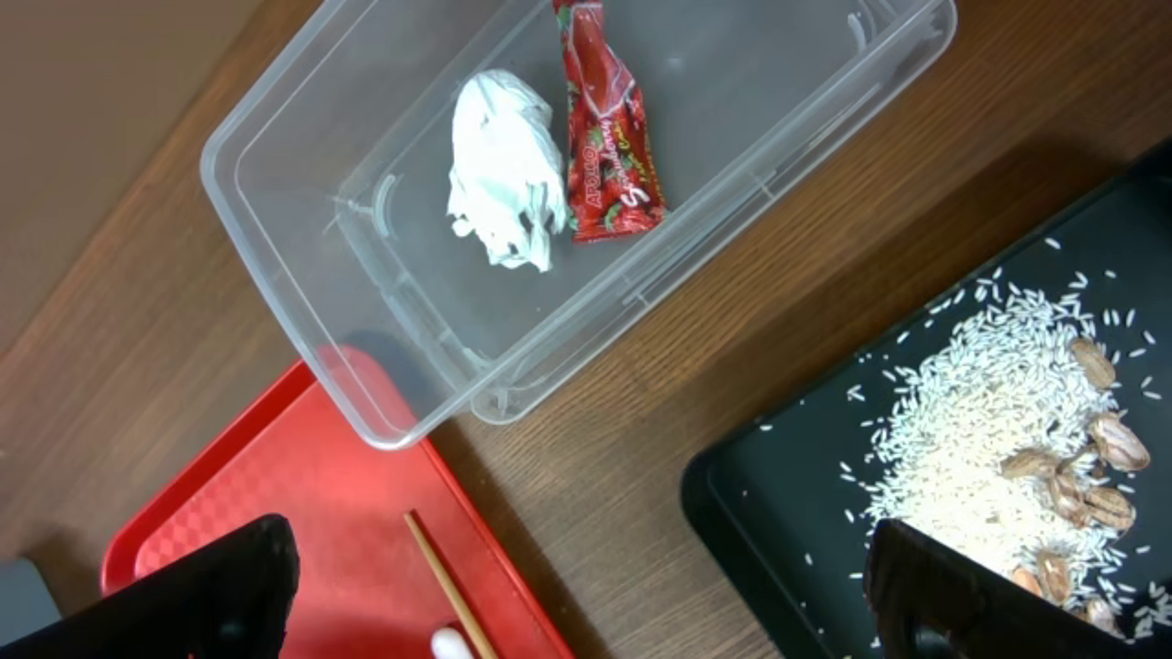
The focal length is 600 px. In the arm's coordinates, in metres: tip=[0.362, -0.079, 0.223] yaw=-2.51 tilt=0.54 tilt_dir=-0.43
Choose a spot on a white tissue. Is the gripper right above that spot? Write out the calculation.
White tissue: at (506, 167)
Where the gripper would land: (704, 407)
Error right in the picture ~ -0.102 m
Error up in the picture ~ 0.129 m
Picture right, in the arm's axes = (cos(yaw), sin(yaw)) = (cos(-2.51), sin(-2.51)) = (-0.807, -0.590)
Picture up, in the arm's axes = (-sin(yaw), cos(yaw)) = (0.590, -0.807)
Move = error right * picture right + error up * picture up = -0.102 * (-0.807, -0.590) + 0.129 * (0.590, -0.807) = (0.158, -0.044) m
Goal = tip + move = (0.362, -0.079) + (0.158, -0.044) = (0.520, -0.123) m
Length of the move = sqrt(0.158**2 + (-0.044)**2) = 0.164 m
Lined up (within 0.02 m)? 0.164 >= 0.02, so no
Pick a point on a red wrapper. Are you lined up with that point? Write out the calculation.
Red wrapper: at (616, 194)
Where the gripper would land: (704, 407)
Error right in the picture ~ -0.043 m
Error up in the picture ~ 0.112 m
Picture right, in the arm's axes = (cos(yaw), sin(yaw)) = (cos(-2.51), sin(-2.51)) = (-0.807, -0.590)
Picture up, in the arm's axes = (-sin(yaw), cos(yaw)) = (0.590, -0.807)
Move = error right * picture right + error up * picture up = -0.043 * (-0.807, -0.590) + 0.112 * (0.590, -0.807) = (0.101, -0.065) m
Goal = tip + move = (0.362, -0.079) + (0.101, -0.065) = (0.463, -0.144) m
Length of the move = sqrt(0.101**2 + (-0.065)**2) = 0.120 m
Lined up (within 0.02 m)? 0.120 >= 0.02, so no
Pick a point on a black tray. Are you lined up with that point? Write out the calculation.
Black tray: at (766, 493)
Where the gripper would land: (704, 407)
Error right in the picture ~ 0.032 m
Error up in the picture ~ -0.043 m
Picture right, in the arm's axes = (cos(yaw), sin(yaw)) = (cos(-2.51), sin(-2.51)) = (-0.807, -0.590)
Picture up, in the arm's axes = (-sin(yaw), cos(yaw)) = (0.590, -0.807)
Move = error right * picture right + error up * picture up = 0.032 * (-0.807, -0.590) + (-0.043) * (0.590, -0.807) = (-0.051, 0.016) m
Goal = tip + move = (0.362, -0.079) + (-0.051, 0.016) = (0.311, -0.063) m
Length of the move = sqrt((-0.051)**2 + 0.016**2) = 0.053 m
Lined up (within 0.02 m)? 0.053 >= 0.02, so no
